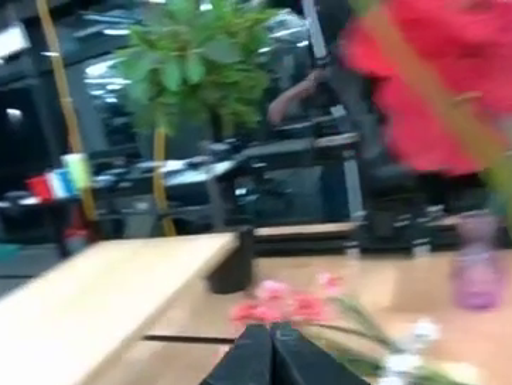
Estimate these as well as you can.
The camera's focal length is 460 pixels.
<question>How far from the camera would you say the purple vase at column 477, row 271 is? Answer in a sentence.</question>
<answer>The camera is 52.5 centimeters from the purple vase at column 477, row 271.</answer>
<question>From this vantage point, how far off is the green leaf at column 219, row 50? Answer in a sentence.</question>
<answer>The depth is 55.2 centimeters.</answer>
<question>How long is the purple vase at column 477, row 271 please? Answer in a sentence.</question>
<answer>I'd say 11.3 centimeters.</answer>
